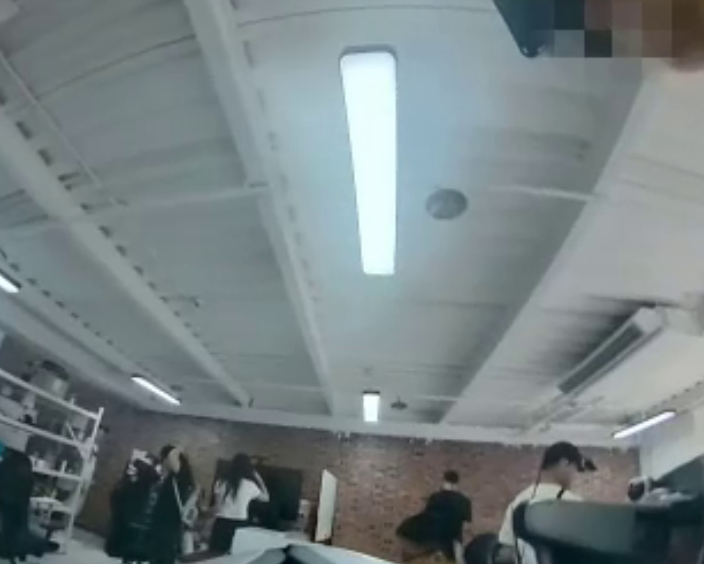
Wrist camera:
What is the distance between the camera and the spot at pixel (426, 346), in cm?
I'd say 352.6 cm.
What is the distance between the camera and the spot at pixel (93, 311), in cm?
I'd say 337.2 cm.
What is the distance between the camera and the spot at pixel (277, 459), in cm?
I'd say 479.5 cm.
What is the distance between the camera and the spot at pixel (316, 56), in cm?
I'd say 148.9 cm.
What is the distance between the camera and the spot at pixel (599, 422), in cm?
I'd say 458.2 cm.
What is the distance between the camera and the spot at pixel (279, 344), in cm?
I'd say 373.2 cm.
